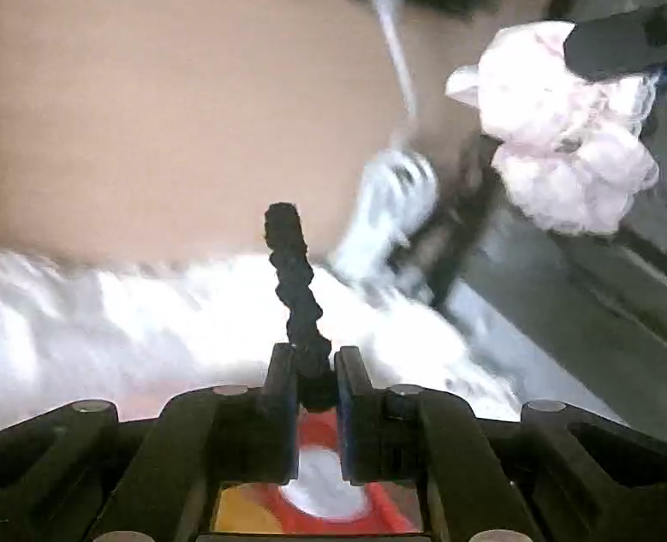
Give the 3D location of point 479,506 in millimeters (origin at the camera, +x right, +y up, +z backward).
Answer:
(17, -28, -70)

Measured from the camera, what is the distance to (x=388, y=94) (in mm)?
455

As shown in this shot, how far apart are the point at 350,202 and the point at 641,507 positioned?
435mm

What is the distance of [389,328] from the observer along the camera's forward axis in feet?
1.592

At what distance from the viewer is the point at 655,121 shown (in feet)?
1.154

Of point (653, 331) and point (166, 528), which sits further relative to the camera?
point (653, 331)

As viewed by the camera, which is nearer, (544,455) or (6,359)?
(544,455)

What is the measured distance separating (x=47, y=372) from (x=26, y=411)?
27mm

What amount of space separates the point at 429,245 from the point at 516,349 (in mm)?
118

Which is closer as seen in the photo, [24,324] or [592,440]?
[592,440]

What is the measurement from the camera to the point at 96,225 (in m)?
0.385

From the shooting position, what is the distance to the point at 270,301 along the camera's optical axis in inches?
18.45

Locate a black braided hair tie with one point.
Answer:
[294, 278]

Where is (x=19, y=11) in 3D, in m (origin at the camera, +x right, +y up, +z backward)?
(-0.164, 0.132, -0.286)

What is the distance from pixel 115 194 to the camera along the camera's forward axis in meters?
0.381

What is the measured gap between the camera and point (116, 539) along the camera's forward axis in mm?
63

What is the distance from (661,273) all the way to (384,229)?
0.667 feet

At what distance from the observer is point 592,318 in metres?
0.414
